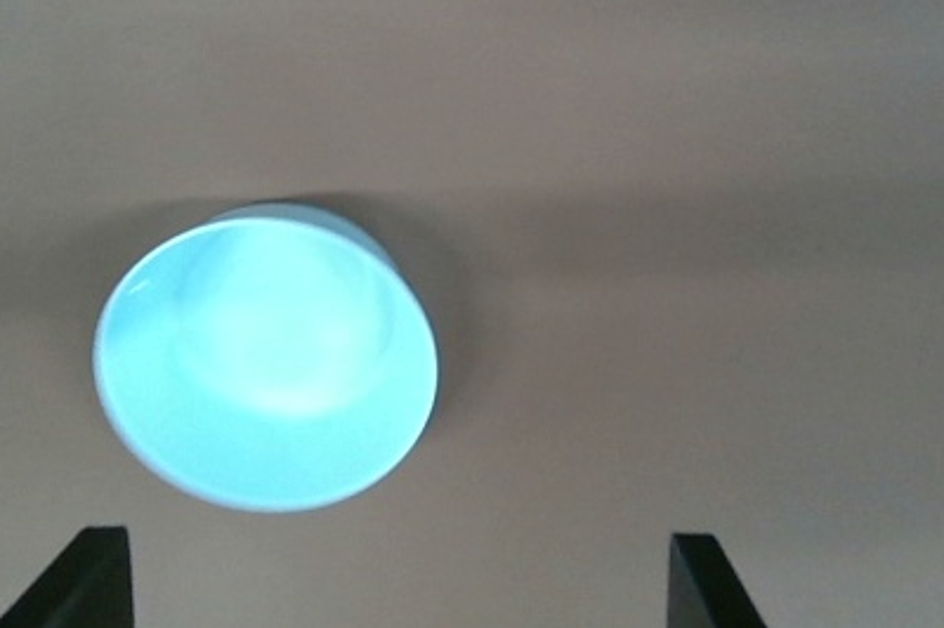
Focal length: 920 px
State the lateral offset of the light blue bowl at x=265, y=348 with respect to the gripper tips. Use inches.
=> left by 2.7 in
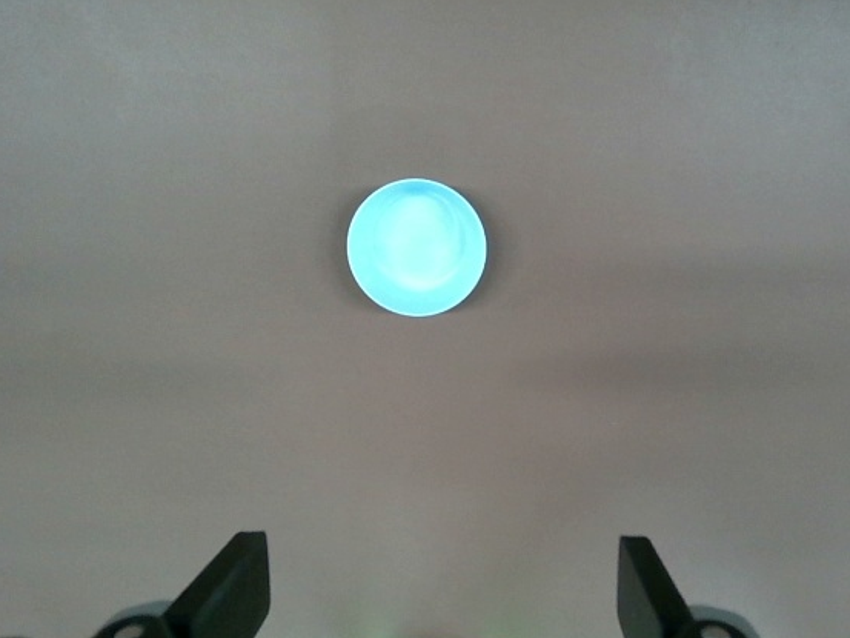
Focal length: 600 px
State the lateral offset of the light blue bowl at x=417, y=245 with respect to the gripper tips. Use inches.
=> left by 2.0 in
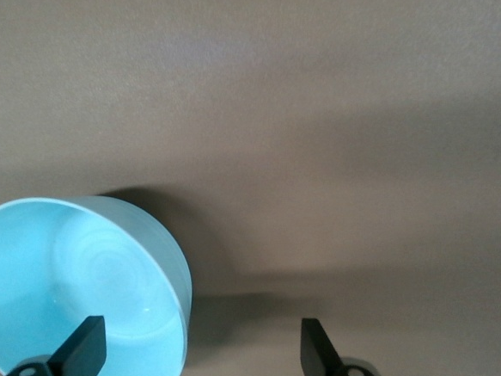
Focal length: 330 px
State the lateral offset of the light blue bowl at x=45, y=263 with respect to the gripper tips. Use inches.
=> left by 3.9 in
